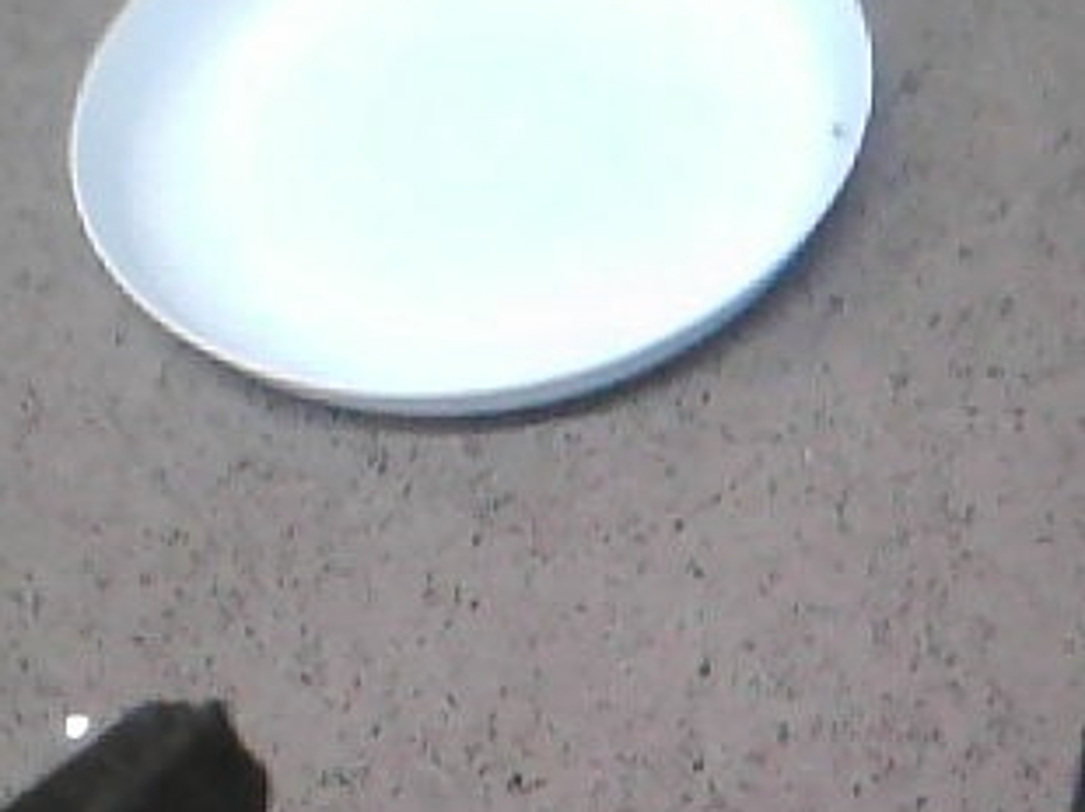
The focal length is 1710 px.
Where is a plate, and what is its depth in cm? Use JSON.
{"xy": [474, 113], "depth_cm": 41.4}
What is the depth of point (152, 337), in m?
0.38
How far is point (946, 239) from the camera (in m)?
0.38
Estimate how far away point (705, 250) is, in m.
0.38
